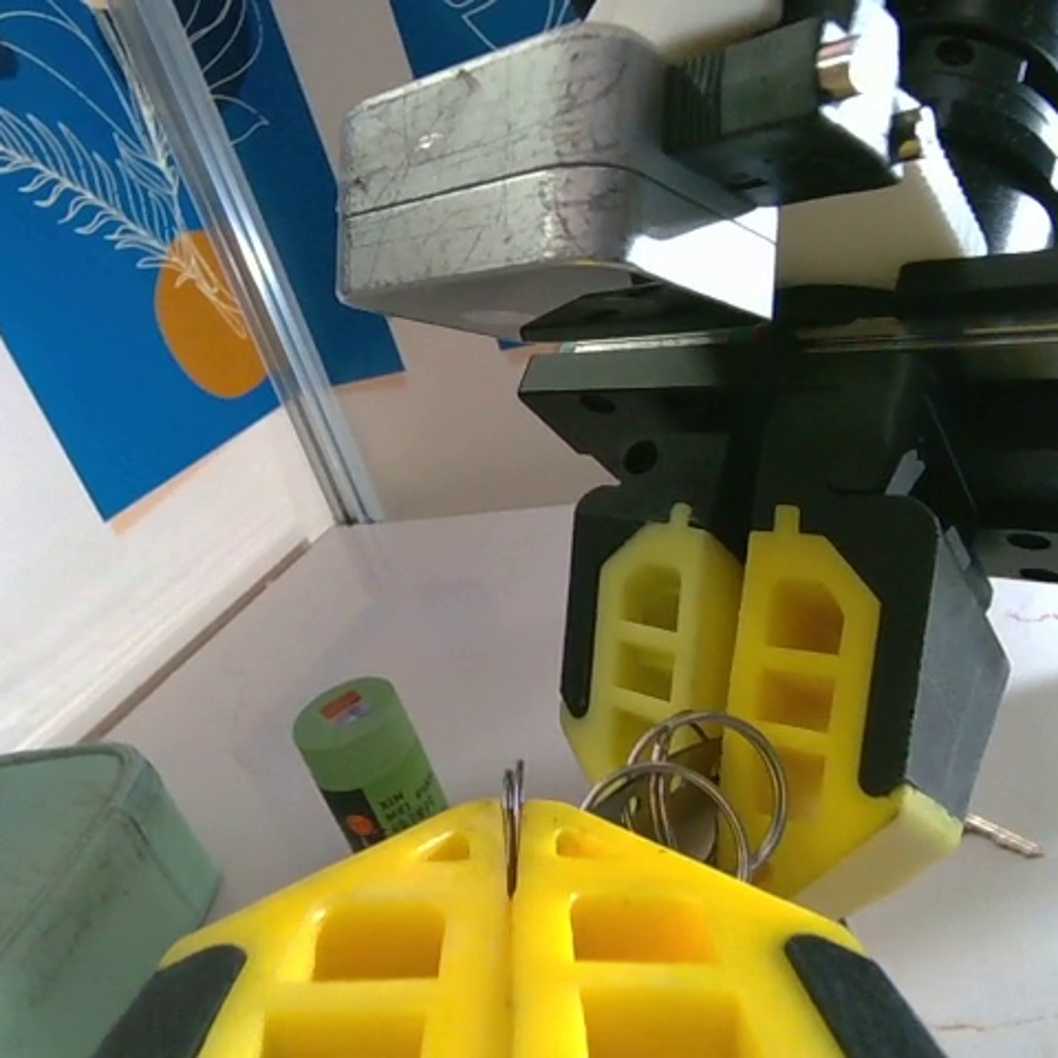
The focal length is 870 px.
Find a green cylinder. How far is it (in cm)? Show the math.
Pixel: (355, 739)
Edge pixels: (318, 784), (414, 736)
Span in pixels = sqrt((414 - 318)**2 + (784 - 736)**2) = 107 px
Physical span ~ 4.6 cm
Distance from the camera = focal length * physical span / span in pixels = 870 * 4.6 / 107 = 37.4 cm
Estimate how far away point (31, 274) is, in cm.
68.8
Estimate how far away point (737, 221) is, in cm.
10.3
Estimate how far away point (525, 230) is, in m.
0.087
